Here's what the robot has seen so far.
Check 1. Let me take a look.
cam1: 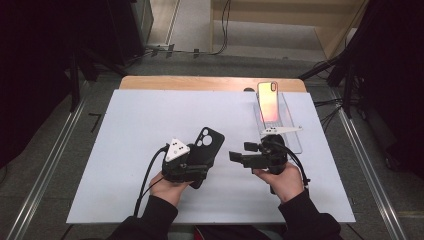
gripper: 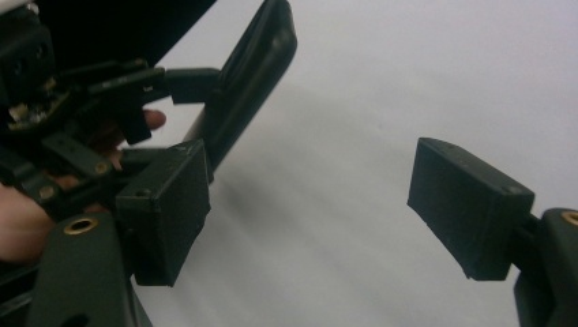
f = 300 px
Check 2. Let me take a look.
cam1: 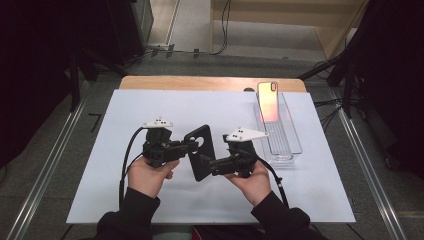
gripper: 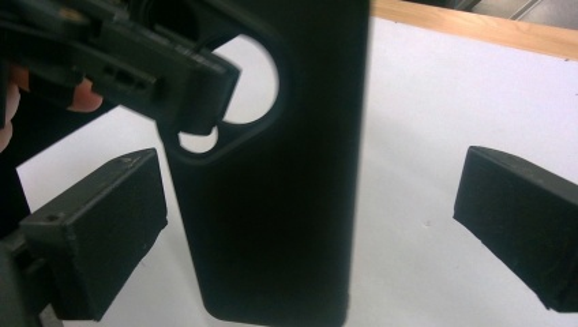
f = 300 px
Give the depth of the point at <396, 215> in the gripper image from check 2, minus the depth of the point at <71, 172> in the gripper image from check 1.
3.2 inches
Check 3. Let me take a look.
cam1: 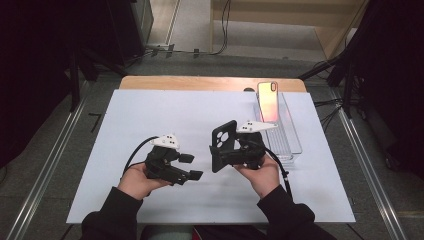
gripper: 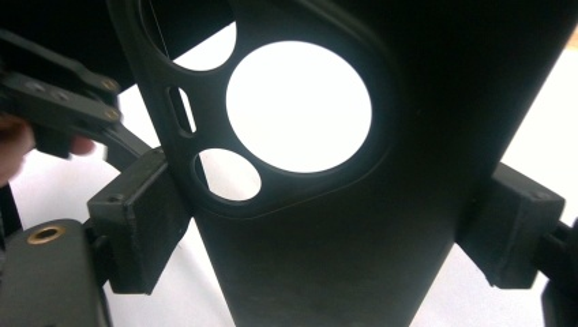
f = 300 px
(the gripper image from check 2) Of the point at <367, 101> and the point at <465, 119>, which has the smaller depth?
the point at <465, 119>
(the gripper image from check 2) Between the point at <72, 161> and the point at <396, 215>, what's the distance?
14.4 inches
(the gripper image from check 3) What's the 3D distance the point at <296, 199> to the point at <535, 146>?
9.6 inches
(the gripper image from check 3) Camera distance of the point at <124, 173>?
3.1 inches
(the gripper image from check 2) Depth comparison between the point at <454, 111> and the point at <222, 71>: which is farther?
the point at <454, 111>
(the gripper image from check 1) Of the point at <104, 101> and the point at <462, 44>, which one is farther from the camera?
the point at <462, 44>
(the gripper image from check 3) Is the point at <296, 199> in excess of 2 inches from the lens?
yes
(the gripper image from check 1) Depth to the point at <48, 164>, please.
6.0 inches
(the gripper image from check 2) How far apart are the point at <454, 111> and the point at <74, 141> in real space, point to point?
17.6 inches
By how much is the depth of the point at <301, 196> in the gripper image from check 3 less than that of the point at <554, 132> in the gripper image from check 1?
4.3 inches
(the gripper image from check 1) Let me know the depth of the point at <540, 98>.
7.9 inches
